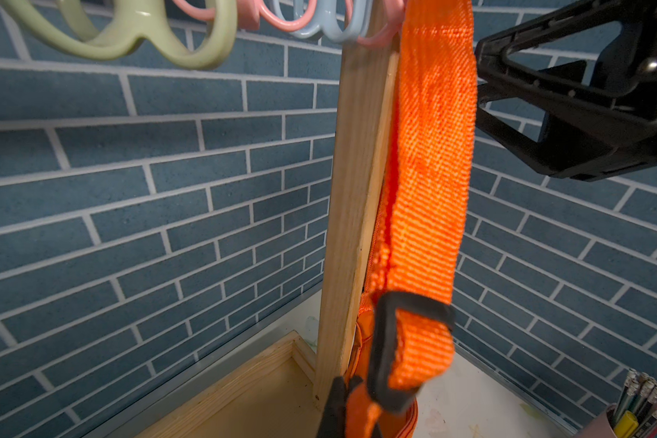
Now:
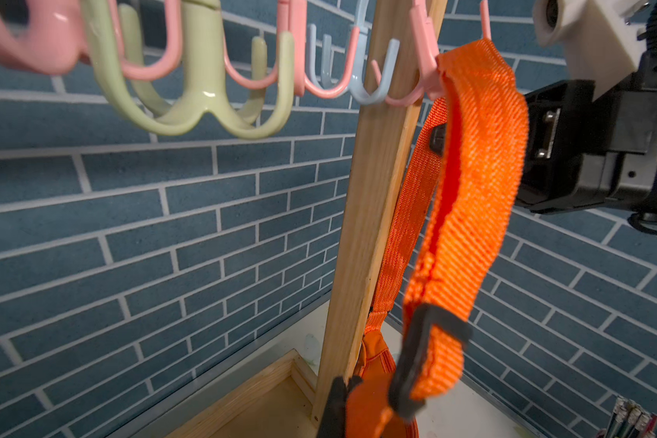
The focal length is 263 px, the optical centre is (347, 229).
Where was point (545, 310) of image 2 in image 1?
[553, 284]
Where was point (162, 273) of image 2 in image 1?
[155, 255]
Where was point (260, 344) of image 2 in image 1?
[261, 327]
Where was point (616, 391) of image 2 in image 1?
[628, 365]
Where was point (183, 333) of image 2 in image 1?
[181, 316]
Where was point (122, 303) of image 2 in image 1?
[115, 285]
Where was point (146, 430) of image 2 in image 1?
[149, 411]
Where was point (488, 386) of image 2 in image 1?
[494, 365]
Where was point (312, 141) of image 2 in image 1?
[304, 115]
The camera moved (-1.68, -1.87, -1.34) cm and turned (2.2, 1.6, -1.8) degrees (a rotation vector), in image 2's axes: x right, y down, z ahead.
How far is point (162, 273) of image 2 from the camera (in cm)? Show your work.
Match in image 1: (155, 255)
Lens distortion: small
Corrected for the turn = (155, 255) rotated by (-2.2, -1.6, 1.8) degrees = (142, 260)
Disparity in x = 142 - 162 = -20 px
Pixels from centre = 142 - 347 = -205 px
Depth = (focal length * move right - pixels from centre * move ahead) / disparity = (263 * (-1.68) - (-205) * (-1.34)) / (-20) = (-441.84 - 274.7) / (-20) = -716.54 / (-20) = 35.8 cm
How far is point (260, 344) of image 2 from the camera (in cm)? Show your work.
Match in image 1: (261, 327)
Lens distortion: small, but non-square pixels can throw off triangulation
Estimated depth ~ 53.4 cm
